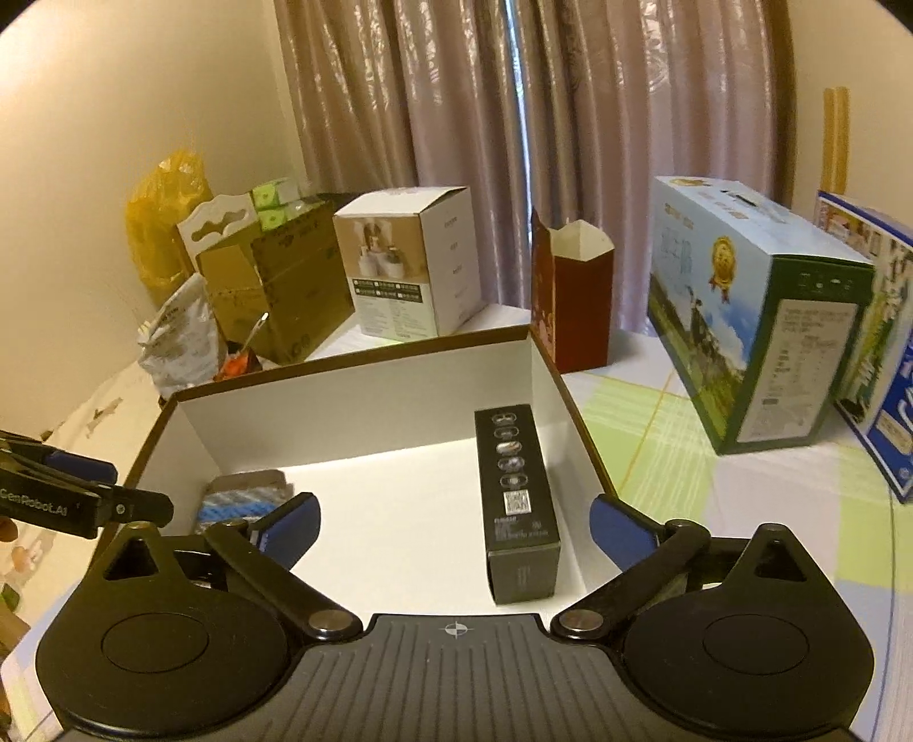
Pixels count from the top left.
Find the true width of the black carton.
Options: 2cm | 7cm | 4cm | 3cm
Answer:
4cm
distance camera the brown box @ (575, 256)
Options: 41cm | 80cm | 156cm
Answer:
41cm
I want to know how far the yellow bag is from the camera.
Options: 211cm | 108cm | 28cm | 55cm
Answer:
108cm
